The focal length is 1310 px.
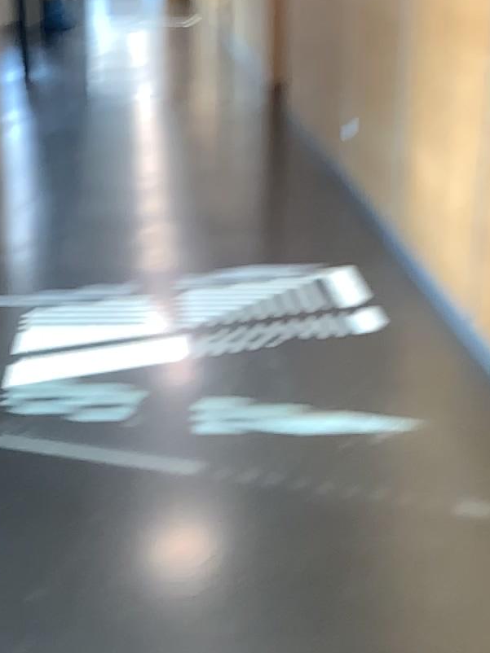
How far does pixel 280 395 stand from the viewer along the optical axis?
14.2 ft

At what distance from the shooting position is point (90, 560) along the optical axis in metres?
3.19

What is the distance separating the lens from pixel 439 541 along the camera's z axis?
10.9ft

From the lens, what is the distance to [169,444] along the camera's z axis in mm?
3885

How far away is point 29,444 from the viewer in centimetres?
388

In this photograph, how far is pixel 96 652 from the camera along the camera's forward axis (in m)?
2.81

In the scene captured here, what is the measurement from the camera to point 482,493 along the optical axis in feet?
11.8

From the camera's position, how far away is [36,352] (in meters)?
4.75

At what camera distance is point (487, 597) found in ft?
10.0
